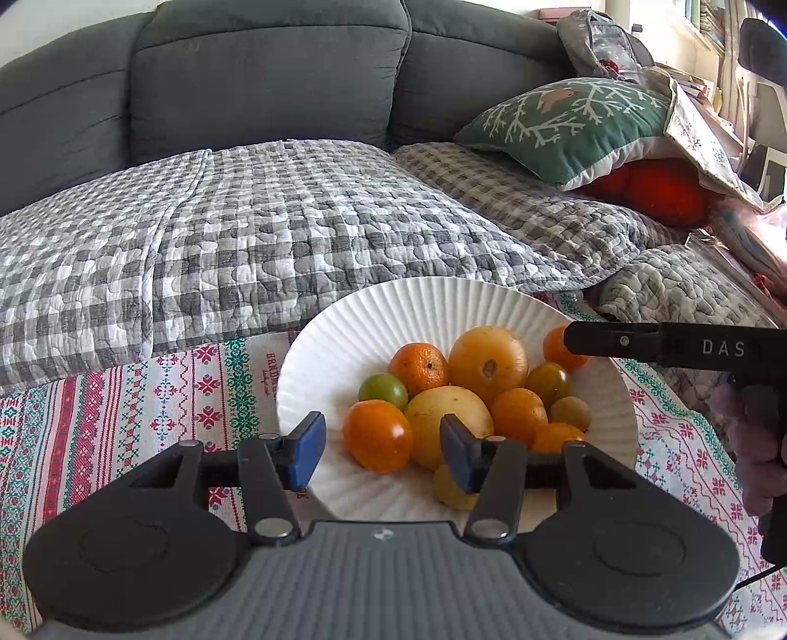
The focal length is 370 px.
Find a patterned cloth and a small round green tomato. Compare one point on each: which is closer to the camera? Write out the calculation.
Patterned cloth: at (211, 400), depth ≈ 22.4 cm
Small round green tomato: at (386, 387), depth ≈ 19.7 cm
Comparison: 19.7 < 22.4
Answer: small round green tomato
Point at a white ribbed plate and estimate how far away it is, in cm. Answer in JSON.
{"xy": [350, 343], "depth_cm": 23.7}
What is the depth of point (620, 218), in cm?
34.6
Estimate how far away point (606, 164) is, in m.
0.372
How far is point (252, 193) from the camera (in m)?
0.366
